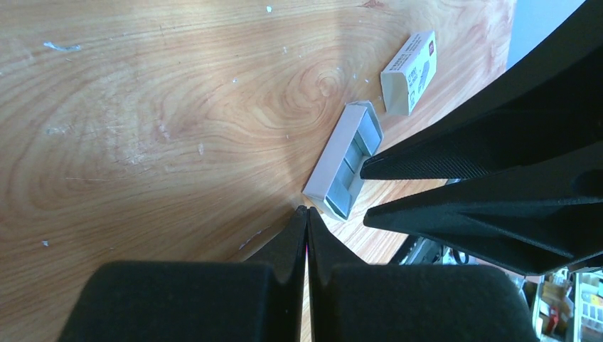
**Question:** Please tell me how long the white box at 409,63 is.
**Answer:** Approx. 61 mm.

